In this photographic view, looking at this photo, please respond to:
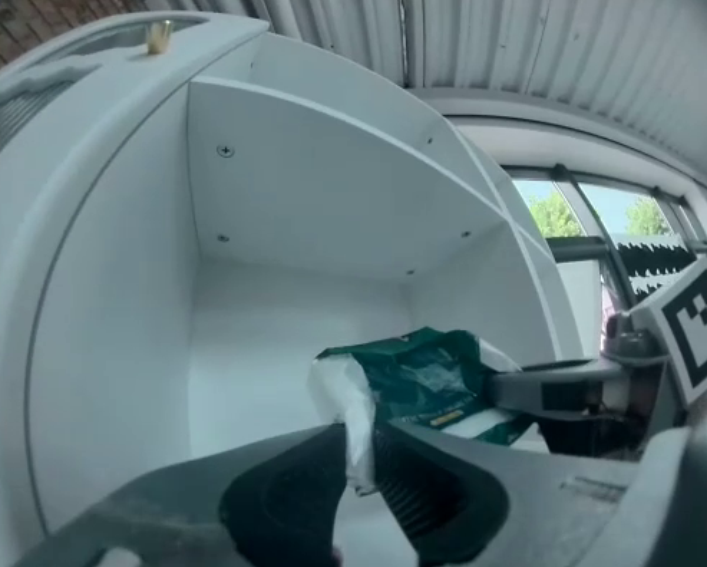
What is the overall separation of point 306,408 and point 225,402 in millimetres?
104

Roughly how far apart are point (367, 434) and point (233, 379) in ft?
0.701

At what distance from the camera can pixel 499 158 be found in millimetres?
1165

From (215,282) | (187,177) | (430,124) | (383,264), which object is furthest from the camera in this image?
(430,124)

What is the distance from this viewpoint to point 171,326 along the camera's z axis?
0.158 meters

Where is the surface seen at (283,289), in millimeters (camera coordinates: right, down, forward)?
(-104, 7, 313)

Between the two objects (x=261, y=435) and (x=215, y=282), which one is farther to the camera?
(x=215, y=282)

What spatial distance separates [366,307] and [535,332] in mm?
255

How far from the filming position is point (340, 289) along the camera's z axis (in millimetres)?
361

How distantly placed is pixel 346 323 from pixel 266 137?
268 mm

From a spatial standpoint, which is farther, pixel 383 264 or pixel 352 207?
pixel 383 264

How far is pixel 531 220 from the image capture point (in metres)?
0.456

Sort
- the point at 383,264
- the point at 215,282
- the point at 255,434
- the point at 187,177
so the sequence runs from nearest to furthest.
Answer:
the point at 187,177 → the point at 255,434 → the point at 215,282 → the point at 383,264

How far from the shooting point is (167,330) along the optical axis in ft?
0.478

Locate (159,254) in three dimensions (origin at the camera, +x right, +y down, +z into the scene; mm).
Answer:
(-138, -25, 126)

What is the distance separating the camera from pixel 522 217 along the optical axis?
47.8 cm

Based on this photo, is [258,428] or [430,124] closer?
[258,428]

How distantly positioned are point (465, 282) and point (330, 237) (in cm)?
21.9

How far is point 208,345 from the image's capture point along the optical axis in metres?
0.233

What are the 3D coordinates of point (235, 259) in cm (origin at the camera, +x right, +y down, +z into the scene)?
(-16.7, -3.8, 28.8)

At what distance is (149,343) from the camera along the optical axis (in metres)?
0.111

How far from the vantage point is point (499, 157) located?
1.158m

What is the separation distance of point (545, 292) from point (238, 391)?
24.61 inches
